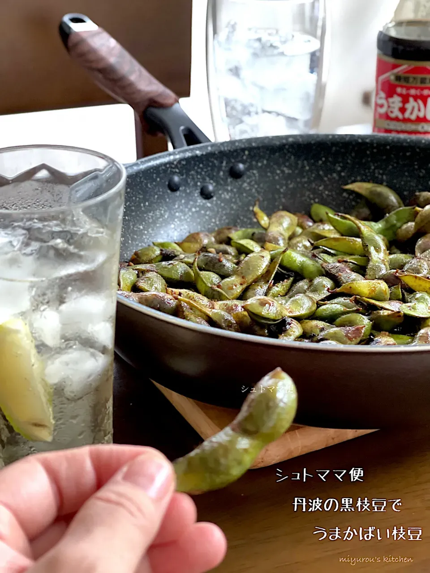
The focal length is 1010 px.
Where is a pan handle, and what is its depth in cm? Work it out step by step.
Location: (127, 80)
Edge pixels: (62, 19), (197, 143)
Size in pixels = √((197 - 62)² + (143 - 19)²) = 183 px
Physical size ≈ 14.9 cm
Depth = focal length × physical size / size in pixels = 1010 × 14.9 / 183 = 82.2 cm
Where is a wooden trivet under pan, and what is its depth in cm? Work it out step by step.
Location: (273, 451)
Edge pixels: (152, 380), (376, 430)
Size in pixels = √((376 - 152)² + (430 - 380)²) = 230 px
Physical size ≈ 12.8 cm
Depth = focal length × physical size / size in pixels = 1010 × 12.8 / 230 = 56.2 cm
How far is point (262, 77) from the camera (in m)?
0.915
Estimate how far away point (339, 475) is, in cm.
55.1
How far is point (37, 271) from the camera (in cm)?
46.2
